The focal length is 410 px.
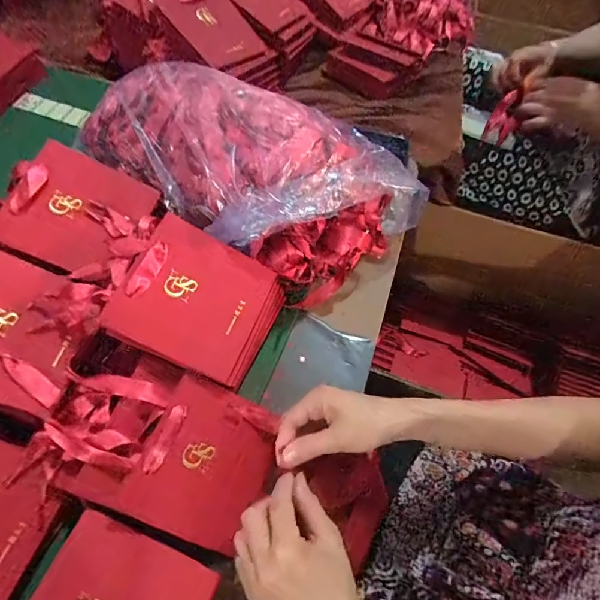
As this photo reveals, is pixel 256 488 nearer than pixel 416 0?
Yes

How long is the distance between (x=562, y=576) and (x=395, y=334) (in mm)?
590

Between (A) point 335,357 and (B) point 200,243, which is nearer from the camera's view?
(B) point 200,243

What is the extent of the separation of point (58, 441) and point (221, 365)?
16.3cm

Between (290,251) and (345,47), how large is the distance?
19.54 inches

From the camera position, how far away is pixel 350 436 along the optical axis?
383 millimetres

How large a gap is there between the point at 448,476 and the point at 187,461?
0.324 meters

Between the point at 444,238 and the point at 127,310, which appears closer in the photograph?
the point at 127,310

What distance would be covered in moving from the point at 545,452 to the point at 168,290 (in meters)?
0.403

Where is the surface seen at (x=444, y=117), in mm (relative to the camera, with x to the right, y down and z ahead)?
(267, -337, 750)

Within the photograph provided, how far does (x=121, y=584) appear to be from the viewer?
14.12 inches

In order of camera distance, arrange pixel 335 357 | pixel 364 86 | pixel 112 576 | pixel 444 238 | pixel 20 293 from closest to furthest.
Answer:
1. pixel 112 576
2. pixel 20 293
3. pixel 335 357
4. pixel 364 86
5. pixel 444 238

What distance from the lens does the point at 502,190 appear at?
82.1 cm

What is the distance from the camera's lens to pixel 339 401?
39.6 centimetres

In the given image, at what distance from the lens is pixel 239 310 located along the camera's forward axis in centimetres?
44.6

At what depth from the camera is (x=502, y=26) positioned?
109.2cm

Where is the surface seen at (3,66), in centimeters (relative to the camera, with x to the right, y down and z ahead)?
(-52.0, -40.9, 71.2)

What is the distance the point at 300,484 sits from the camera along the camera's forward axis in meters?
0.366

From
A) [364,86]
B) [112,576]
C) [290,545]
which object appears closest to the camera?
[290,545]

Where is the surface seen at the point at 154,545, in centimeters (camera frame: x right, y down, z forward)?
(-13.4, 22.6, 37.4)

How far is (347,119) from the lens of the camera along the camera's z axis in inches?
27.61

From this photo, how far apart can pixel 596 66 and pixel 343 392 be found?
39.06 inches

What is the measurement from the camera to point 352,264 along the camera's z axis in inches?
21.77
